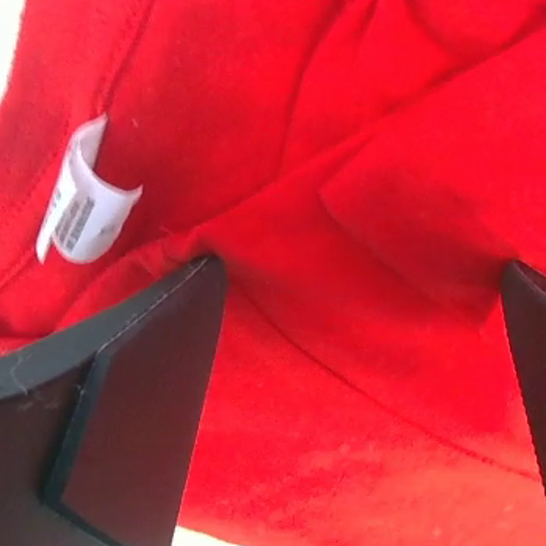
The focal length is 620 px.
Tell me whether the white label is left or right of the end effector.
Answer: Left.
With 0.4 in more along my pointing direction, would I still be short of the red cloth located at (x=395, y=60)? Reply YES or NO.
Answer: YES.
